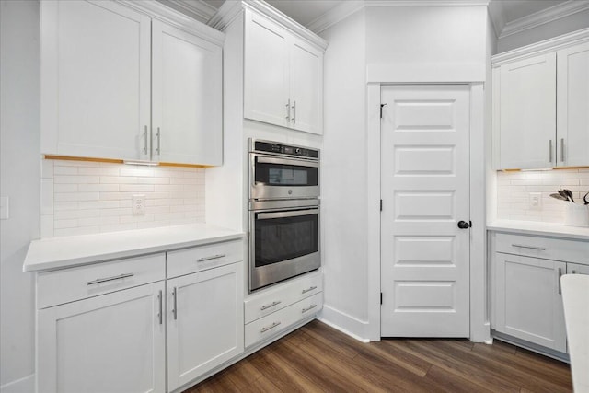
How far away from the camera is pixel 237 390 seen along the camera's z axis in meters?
1.72

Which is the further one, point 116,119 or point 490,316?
point 490,316

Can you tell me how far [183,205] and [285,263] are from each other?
3.24ft

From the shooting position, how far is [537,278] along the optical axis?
2.05m

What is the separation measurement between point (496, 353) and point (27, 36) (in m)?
3.85

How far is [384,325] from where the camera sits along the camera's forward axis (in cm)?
228

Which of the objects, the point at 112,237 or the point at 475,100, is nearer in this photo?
the point at 112,237

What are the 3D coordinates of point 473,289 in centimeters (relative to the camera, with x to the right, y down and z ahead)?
(146, 76, 223)

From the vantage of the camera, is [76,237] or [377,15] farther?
[377,15]

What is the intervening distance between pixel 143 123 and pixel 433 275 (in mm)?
2467

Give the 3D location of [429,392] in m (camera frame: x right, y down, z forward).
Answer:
(0.84, 1.22, 1.69)

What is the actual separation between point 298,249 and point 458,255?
1.32 metres

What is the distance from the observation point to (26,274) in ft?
5.46

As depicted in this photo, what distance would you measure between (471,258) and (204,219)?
2.28 meters

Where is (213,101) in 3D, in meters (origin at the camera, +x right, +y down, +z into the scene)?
(-0.64, -0.74, 2.12)

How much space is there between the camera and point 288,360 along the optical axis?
202 cm

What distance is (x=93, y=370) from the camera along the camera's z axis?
52.9 inches

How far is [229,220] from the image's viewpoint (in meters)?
2.10

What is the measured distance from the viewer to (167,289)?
5.19ft

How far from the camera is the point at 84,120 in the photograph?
1.58 m

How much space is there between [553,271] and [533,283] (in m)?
0.15
